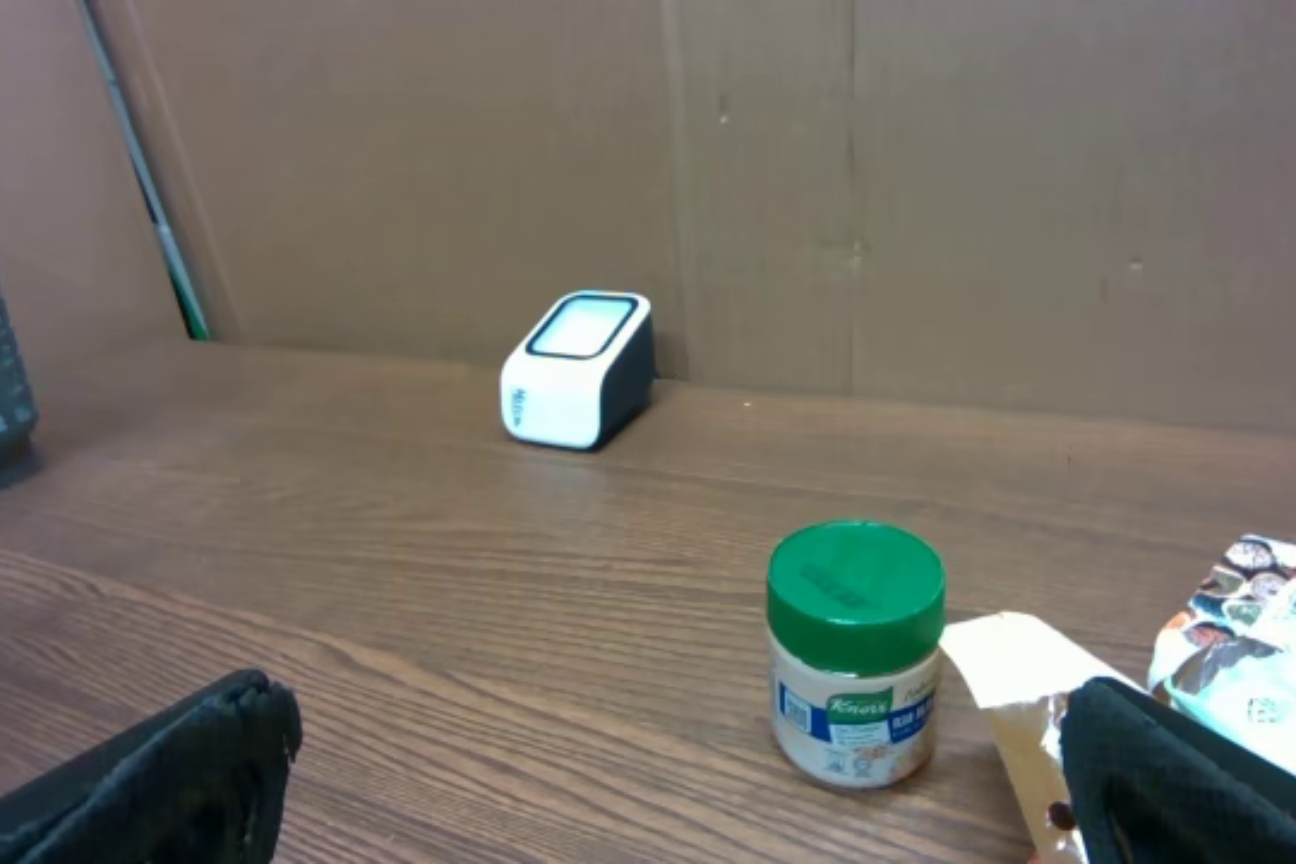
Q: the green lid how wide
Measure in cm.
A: The green lid has a width of 6.0 cm.
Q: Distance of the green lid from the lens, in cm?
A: The estimated depth of the green lid from the camera is 28.5 cm.
